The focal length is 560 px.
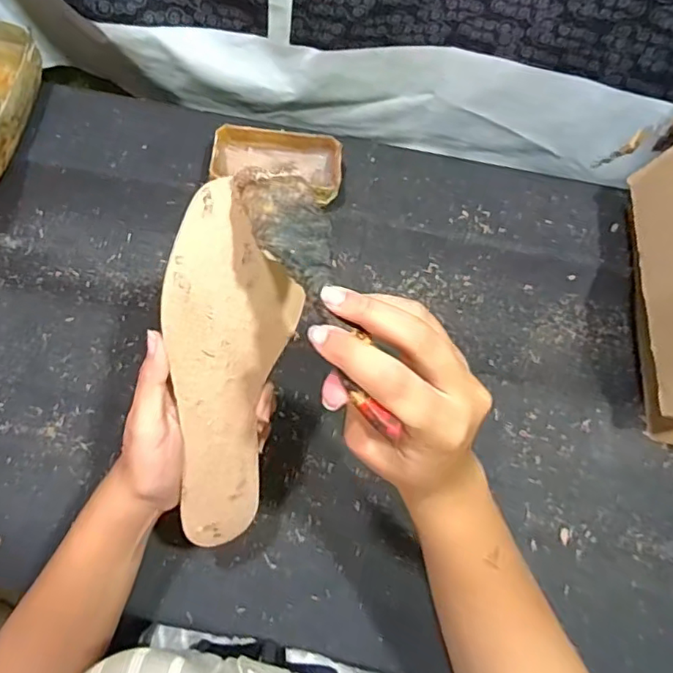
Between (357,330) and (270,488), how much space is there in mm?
261

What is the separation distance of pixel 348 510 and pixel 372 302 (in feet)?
0.90

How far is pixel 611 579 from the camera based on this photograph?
50.3 centimetres

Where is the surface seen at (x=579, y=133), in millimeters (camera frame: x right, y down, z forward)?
(331, -287, 788)

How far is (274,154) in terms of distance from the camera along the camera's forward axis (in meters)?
0.56

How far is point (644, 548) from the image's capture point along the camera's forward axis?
0.52 m

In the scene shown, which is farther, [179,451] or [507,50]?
[507,50]

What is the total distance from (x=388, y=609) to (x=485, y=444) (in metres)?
0.15

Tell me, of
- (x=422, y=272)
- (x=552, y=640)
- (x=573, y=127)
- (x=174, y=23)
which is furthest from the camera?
(x=573, y=127)

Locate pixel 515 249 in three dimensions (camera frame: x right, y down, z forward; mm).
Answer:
(176, -93, 585)

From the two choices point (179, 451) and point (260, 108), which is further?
point (260, 108)

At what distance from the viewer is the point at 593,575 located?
50.2 centimetres

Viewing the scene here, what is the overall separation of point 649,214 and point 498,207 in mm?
131

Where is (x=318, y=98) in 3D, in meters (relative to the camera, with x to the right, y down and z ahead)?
(-0.029, -0.348, 0.774)

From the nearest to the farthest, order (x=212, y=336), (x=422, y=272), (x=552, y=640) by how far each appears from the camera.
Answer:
(x=212, y=336), (x=552, y=640), (x=422, y=272)

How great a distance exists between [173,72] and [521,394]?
58.8 centimetres

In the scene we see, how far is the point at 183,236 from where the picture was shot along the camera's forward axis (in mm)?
302

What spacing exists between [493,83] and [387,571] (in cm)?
61.1

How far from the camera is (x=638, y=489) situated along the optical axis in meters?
0.53

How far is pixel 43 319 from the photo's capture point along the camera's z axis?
1.590 ft

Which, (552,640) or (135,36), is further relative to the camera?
(135,36)

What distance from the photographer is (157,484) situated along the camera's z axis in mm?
332

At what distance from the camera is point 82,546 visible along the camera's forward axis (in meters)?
0.35
